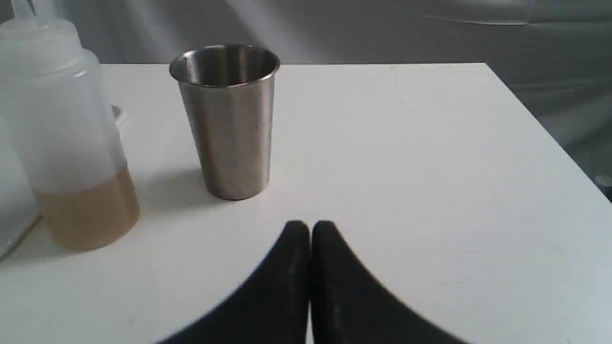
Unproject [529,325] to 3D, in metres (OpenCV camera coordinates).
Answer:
(0.158, 0.116, 0.305)

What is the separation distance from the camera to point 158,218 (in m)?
0.38

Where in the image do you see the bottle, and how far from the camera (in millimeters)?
(67, 139), 287 millimeters

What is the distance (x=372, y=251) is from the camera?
0.36m

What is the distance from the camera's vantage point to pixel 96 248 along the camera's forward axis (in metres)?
0.34

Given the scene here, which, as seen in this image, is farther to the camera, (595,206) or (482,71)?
(482,71)

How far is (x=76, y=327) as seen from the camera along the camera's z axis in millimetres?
286

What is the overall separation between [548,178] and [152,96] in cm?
48.5

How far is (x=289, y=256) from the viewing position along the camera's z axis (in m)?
0.09

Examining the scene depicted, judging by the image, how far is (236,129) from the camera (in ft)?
1.15

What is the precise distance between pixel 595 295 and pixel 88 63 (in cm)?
40.6

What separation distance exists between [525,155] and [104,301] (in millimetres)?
448

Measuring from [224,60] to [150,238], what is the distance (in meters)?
0.17

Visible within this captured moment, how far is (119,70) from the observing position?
2.072 ft

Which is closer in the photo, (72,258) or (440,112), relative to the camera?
(72,258)

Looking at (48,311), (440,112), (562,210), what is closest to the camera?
(48,311)

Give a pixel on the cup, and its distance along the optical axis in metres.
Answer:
(228, 124), 0.346 metres

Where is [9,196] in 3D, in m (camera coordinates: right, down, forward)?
(-0.270, 0.031, 0.390)

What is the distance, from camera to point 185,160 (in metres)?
0.45
